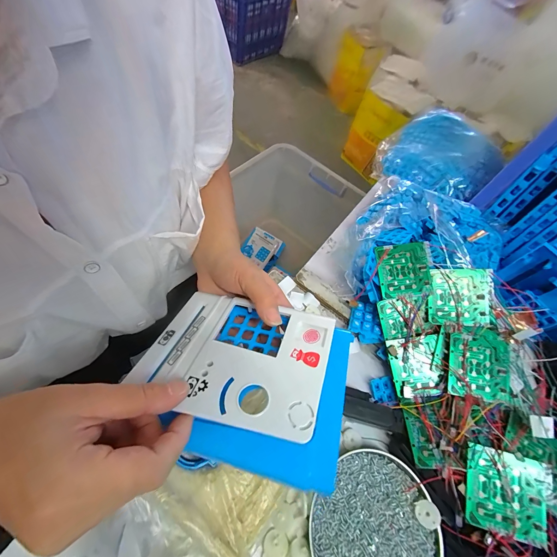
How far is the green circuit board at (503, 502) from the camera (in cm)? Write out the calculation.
Opposite edges: (469, 443), (545, 548)
True size ≈ 13.0 cm
Size in pixels = √((545 - 469)² + (548 - 443)²) = 130 px
Focal length ≈ 270 px
Depth = focal length · true size / size in pixels = 270 · 13.0 / 130 = 27.0 cm
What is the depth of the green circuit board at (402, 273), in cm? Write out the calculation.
Opposite edges: (377, 271), (431, 264)
True size ≈ 7.3 cm
Size in pixels = √((431 - 377)² + (271 - 264)²) = 54 px
Depth = focal length · true size / size in pixels = 270 · 7.3 / 54 = 36.5 cm
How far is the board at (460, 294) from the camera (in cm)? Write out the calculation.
Opposite edges: (428, 297), (492, 297)
True size ≈ 8.3 cm
Size in pixels = 492 - 428 = 64 px
Depth = focal length · true size / size in pixels = 270 · 8.3 / 64 = 35.0 cm
